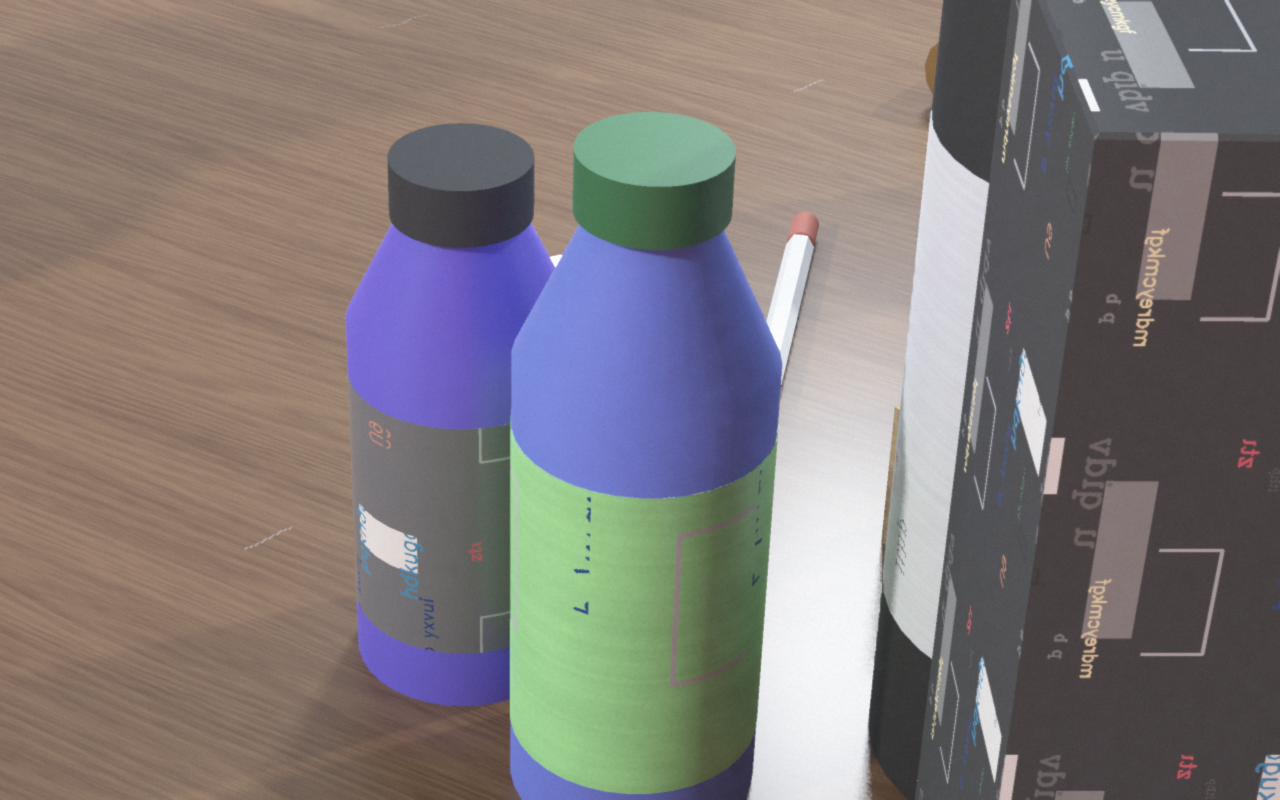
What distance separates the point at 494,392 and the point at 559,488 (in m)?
0.04

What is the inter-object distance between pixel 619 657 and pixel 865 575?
12.4 cm

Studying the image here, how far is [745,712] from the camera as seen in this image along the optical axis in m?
0.52

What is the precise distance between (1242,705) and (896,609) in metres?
0.12

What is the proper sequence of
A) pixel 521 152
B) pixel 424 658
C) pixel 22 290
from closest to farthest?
pixel 521 152 → pixel 424 658 → pixel 22 290

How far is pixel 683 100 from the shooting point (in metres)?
0.81

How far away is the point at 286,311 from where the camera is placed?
0.69m

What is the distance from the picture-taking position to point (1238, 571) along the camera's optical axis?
392 millimetres

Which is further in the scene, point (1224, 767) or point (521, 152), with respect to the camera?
point (521, 152)

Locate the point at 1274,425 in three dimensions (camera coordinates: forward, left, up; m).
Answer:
(0.377, -0.096, -0.004)

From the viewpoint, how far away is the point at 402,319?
509 mm

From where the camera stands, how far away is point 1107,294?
0.36 meters

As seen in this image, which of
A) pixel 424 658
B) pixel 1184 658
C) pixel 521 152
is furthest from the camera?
pixel 424 658

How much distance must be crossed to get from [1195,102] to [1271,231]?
22mm

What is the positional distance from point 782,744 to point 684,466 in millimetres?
105

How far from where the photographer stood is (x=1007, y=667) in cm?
41.0

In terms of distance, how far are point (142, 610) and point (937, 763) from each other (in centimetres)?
20.2

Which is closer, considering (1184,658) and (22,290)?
(1184,658)

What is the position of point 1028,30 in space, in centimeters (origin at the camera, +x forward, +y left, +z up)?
(39.6, -6.2, 5.9)

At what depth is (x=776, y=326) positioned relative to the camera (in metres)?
0.68

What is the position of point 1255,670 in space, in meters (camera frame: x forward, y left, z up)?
(0.403, -0.100, -0.044)

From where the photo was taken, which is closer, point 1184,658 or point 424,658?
point 1184,658

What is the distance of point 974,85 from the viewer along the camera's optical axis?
1.465 feet
